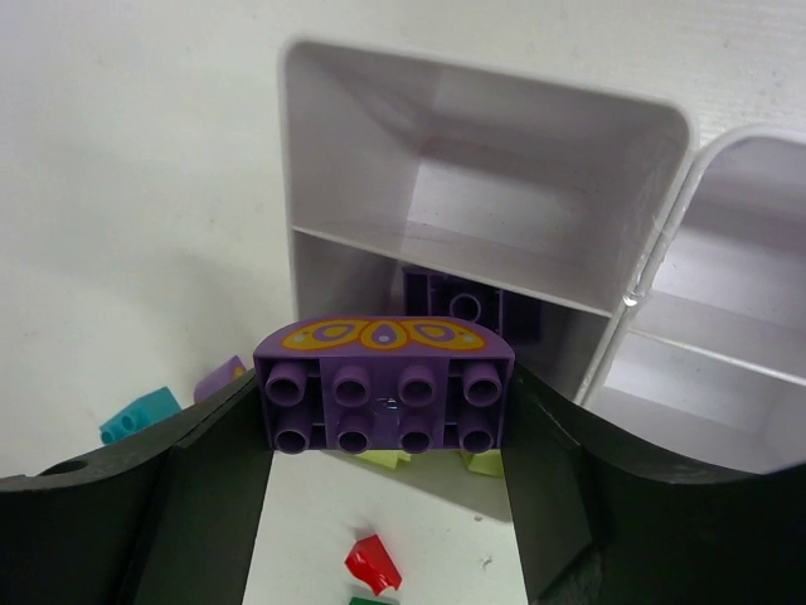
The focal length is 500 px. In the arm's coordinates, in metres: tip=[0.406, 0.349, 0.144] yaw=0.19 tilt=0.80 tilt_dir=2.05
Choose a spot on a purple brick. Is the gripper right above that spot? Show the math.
Purple brick: at (354, 385)
Going straight down, the gripper lands at: (388, 370)
Gap right in the picture ≈ 0.001 m
Gap up in the picture ≈ 0.003 m
Picture right, in the arm's axes = (cos(yaw), sin(yaw)) = (cos(0.19), sin(0.19)) = (0.982, 0.189)
Picture up, in the arm's axes = (-sin(yaw), cos(yaw)) = (-0.189, 0.982)
Move = gap right × picture right + gap up × picture up = 0.001 × (0.982, 0.189) + 0.003 × (-0.189, 0.982) = (0.000, 0.003) m
Goal = tip + move = (0.406, 0.349) + (0.000, 0.003) = (0.406, 0.352) m
Length of the move = √(0.000² + 0.003²) = 0.003 m
Lined up (within 0.02 m)? 0.003 < 0.02, so yes
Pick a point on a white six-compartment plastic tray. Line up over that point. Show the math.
White six-compartment plastic tray: at (519, 183)
Going straight down, the gripper lands at: (388, 370)
Gap right in the picture ≈ 0.031 m
Gap up in the picture ≈ 0.066 m
Picture right, in the arm's axes = (cos(yaw), sin(yaw)) = (cos(0.19), sin(0.19)) = (0.982, 0.189)
Picture up, in the arm's axes = (-sin(yaw), cos(yaw)) = (-0.189, 0.982)
Move = gap right × picture right + gap up × picture up = 0.031 × (0.982, 0.189) + 0.066 × (-0.189, 0.982) = (0.018, 0.071) m
Goal = tip + move = (0.406, 0.349) + (0.018, 0.071) = (0.424, 0.420) m
Length of the move = √(0.018² + 0.071²) = 0.073 m
Lined up before moving (within 0.02 m)? 0.073 ≥ 0.02, so no
